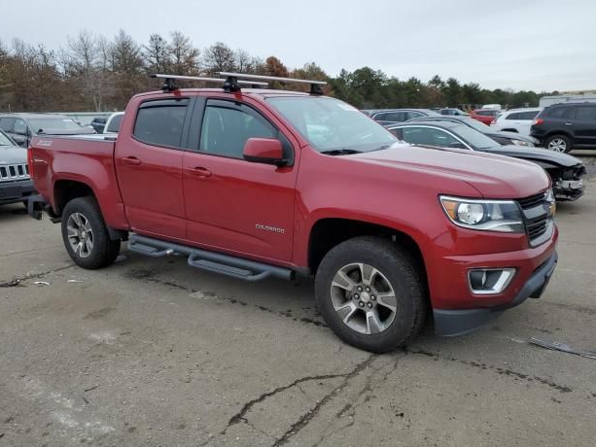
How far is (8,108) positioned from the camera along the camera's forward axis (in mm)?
36027

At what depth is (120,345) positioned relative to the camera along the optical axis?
12.3 feet

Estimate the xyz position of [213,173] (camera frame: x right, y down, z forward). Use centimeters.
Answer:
(-69, -41, 413)

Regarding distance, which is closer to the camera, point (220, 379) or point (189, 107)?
point (220, 379)

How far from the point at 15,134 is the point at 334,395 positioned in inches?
509

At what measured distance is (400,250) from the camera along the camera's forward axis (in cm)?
338

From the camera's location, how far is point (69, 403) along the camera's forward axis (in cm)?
302

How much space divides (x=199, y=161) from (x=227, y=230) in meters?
0.63

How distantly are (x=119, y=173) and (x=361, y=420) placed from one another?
334 centimetres

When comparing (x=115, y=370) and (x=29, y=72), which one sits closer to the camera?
(x=115, y=370)

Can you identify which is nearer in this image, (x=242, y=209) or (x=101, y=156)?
(x=242, y=209)

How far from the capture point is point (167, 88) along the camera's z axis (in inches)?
185

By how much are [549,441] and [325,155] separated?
7.24ft

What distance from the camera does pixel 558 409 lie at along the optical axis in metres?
2.86

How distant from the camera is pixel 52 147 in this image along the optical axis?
5.47 m

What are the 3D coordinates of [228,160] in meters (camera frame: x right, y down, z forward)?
(-0.56, -0.51, 4.08)

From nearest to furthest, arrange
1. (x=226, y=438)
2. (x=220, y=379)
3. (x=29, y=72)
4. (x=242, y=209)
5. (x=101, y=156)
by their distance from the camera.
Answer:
1. (x=226, y=438)
2. (x=220, y=379)
3. (x=242, y=209)
4. (x=101, y=156)
5. (x=29, y=72)

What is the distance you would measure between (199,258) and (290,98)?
161 centimetres

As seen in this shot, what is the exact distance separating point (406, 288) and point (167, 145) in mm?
2549

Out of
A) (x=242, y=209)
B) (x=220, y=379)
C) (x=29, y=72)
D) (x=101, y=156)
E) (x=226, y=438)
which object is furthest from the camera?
(x=29, y=72)

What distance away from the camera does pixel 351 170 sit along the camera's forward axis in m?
3.46

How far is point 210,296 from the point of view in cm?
472

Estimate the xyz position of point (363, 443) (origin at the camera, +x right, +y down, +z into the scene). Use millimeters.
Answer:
(338, 1143, 2617)
